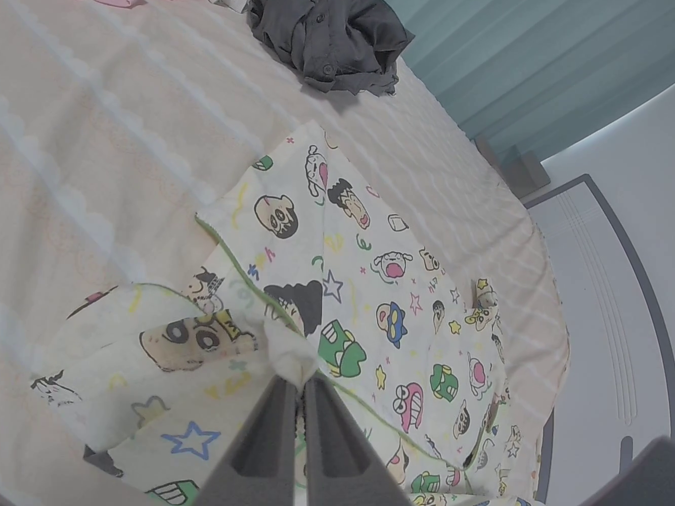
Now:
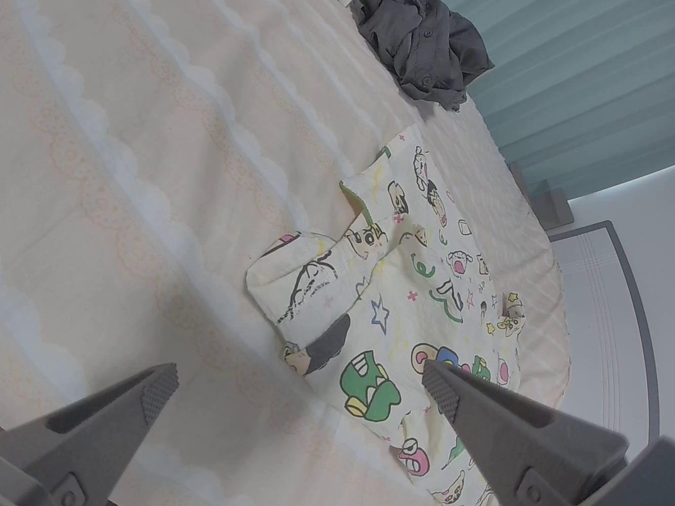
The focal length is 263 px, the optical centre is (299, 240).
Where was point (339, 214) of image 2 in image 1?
[191, 252]
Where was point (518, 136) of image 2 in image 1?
[481, 105]
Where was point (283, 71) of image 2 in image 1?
[127, 107]
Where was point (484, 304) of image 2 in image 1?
[438, 303]
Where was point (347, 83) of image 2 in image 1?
[219, 96]
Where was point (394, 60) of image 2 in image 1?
[291, 56]
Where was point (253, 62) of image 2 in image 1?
[90, 110]
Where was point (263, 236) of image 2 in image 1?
[84, 299]
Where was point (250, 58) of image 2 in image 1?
[88, 106]
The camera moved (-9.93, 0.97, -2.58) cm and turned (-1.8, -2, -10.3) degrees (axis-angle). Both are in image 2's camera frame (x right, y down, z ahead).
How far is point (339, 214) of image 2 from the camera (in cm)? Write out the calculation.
Match in image 1: (191, 252)
Lens distortion: small
With the camera's turn undone = (191, 252) rotated by (1.8, 2, 10.3) degrees = (202, 225)
Disparity in x = 202 - 339 = -137 px
Pixels from centre = 202 - 299 = -97 px
Depth = (focal length * move right - pixels from centre * move ahead) / disparity = (263 * (-9.93) - (-97) * (-2.58)) / (-137) = (-2611.59 - 250.26) / (-137) = -2861.85 / (-137) = 20.9 cm
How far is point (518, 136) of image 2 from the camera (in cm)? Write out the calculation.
Match in image 1: (481, 105)
Lens distortion: too large to triangulate
Depth by eye: about 114.7 cm
